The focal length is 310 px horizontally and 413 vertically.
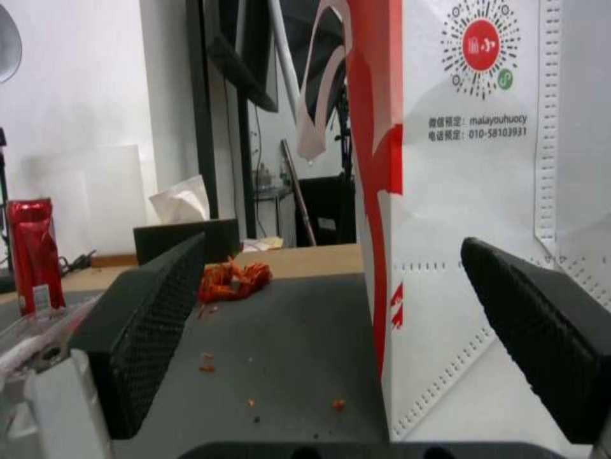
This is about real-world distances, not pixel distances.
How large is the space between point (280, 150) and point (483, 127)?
8.945ft

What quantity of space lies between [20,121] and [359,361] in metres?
1.016

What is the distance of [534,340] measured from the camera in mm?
84

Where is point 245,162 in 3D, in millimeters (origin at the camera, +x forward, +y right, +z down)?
(1348, -263, -218)

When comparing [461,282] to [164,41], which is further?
[164,41]

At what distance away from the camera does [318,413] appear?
26.9 centimetres

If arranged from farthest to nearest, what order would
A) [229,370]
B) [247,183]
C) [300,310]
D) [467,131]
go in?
[247,183]
[300,310]
[229,370]
[467,131]

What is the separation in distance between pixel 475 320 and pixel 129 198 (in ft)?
2.807

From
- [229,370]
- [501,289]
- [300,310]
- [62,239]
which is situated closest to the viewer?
[501,289]

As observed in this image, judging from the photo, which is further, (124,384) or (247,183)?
(247,183)

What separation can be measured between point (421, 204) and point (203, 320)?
1.201ft

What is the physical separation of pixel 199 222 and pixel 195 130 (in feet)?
1.392

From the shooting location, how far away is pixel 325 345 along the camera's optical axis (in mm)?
368

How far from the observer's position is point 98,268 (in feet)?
2.626

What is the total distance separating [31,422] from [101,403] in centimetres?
1.2

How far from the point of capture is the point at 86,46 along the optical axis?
799 millimetres

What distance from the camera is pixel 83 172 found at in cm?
83.2

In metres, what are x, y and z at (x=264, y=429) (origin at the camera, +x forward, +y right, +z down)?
(0.258, -0.035, 0.126)

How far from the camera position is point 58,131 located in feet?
2.703

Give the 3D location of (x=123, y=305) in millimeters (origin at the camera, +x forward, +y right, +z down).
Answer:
(77, -46, 14)

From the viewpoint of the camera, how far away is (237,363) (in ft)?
1.149

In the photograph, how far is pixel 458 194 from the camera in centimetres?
19.1

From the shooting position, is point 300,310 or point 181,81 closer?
point 300,310
